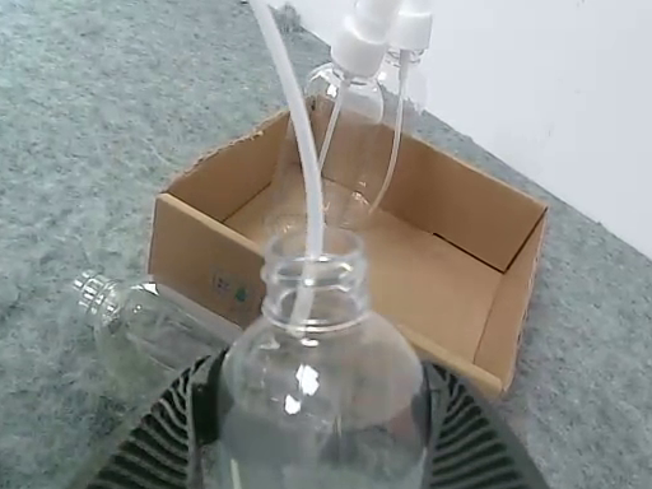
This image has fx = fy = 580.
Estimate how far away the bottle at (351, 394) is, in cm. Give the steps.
Actual span: about 4.4 cm
Edges: (218, 394), (428, 394)
Span in pixels = 428 - 218 = 210 px
Distance from the camera = focal length * actual span / span in pixels = 580 * 4.4 / 210 = 12.2 cm
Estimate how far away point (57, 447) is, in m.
0.20
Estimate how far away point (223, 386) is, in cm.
12.3
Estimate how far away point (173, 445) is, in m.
0.10
